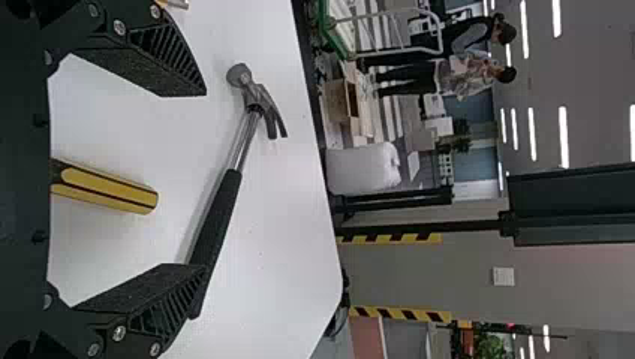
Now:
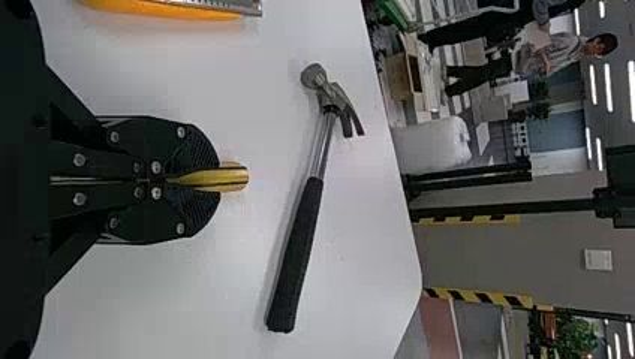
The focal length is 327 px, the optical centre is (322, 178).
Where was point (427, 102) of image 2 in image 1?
[363, 127]
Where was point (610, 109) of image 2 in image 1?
[516, 148]
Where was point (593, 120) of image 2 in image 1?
[504, 156]
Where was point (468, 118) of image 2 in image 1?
[400, 146]
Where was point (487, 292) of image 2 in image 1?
[412, 309]
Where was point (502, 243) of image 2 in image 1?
[426, 261]
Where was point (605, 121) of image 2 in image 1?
[513, 158]
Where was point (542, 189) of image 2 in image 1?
[459, 211]
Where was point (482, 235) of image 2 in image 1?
[409, 254]
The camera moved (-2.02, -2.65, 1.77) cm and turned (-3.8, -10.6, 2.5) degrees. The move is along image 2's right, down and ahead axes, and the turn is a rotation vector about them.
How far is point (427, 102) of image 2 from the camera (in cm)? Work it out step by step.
Same point in image 1: (363, 127)
Lens distortion: small
Corrected for the turn = (363, 127) rotated by (3.8, 10.6, -2.5) degrees = (425, 99)
Shift in y = 99 − 102 = -3 px, too small to triangulate
Depth ≈ 275.9 cm
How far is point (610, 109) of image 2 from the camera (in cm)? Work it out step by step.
Same point in image 1: (516, 148)
Lens distortion: small
Corrected for the turn = (516, 148) rotated by (3.8, 10.6, -2.5) degrees = (609, 109)
Shift in x = 609 − 610 = -1 px, too small to triangulate
Depth ≈ 810.7 cm
